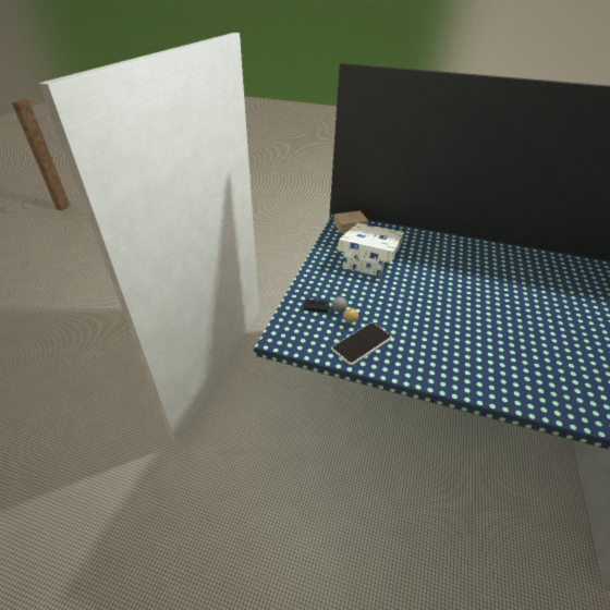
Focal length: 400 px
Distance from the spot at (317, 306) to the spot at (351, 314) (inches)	4.1
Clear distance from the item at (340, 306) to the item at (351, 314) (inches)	0.4
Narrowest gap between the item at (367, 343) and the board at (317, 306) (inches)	4.0
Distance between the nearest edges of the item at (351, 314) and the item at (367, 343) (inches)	1.0
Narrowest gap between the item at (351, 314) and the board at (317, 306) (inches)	1.8
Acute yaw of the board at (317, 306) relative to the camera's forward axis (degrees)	84
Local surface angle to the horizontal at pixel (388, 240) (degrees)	14
